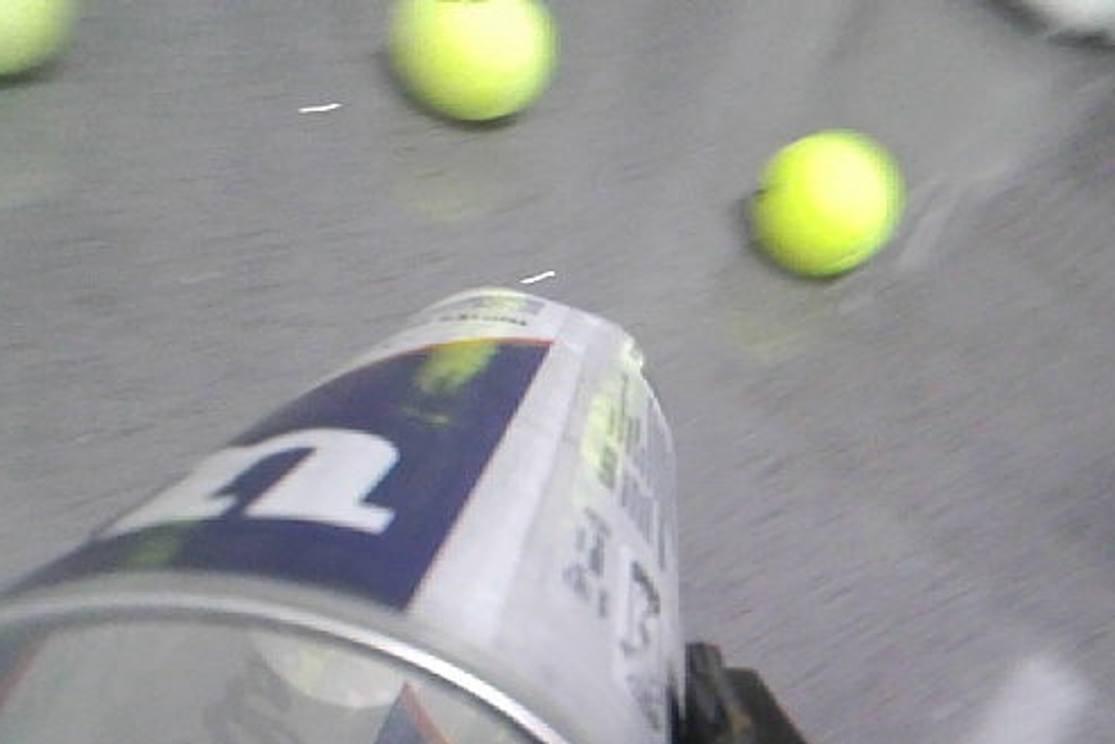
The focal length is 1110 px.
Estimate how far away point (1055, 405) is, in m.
0.55
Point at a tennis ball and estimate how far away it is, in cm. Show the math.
Position in the image: (828, 202)
Endpoints: (778, 153), (877, 252)
Apparent size = sqrt((877 - 778)^2 + (252 - 153)^2) = 140 px
Real size: about 7.0 cm
Depth = focal length * real size / apparent size = 1110 * 7.0 / 140 = 55.5 cm
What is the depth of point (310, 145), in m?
0.47
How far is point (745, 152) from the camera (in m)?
0.60
